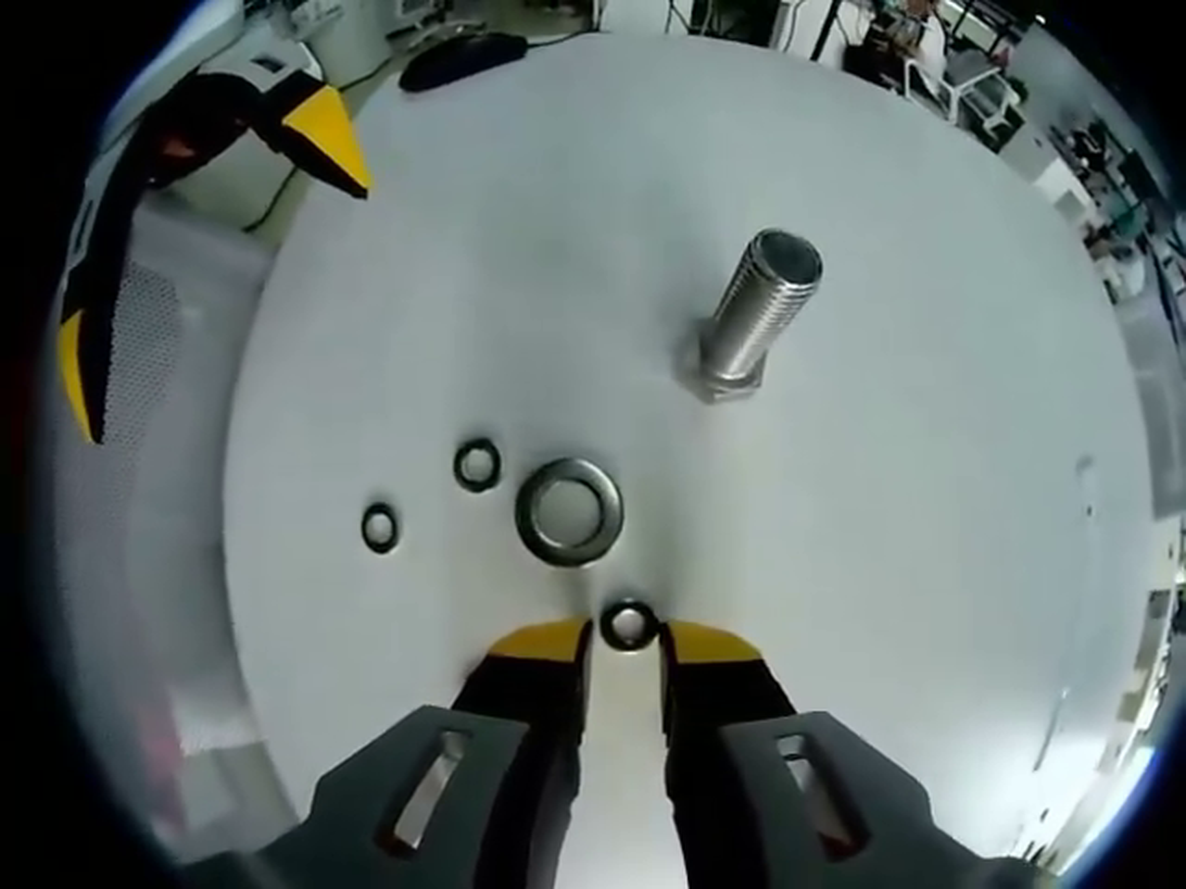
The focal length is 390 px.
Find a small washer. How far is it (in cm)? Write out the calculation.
Position in the image: (475, 482)
Opposite edges: (477, 439), (477, 491)
Apparent span = 491 − 439 = 52 px
Physical span ≈ 1.8 cm
Depth = focal length × physical span / apparent span = 390 × 1.8 / 52 = 13.5 cm
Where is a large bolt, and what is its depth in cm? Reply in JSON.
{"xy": [781, 269], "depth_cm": 7.5}
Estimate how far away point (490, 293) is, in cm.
14.6
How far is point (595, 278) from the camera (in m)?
0.147
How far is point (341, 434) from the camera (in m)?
0.135
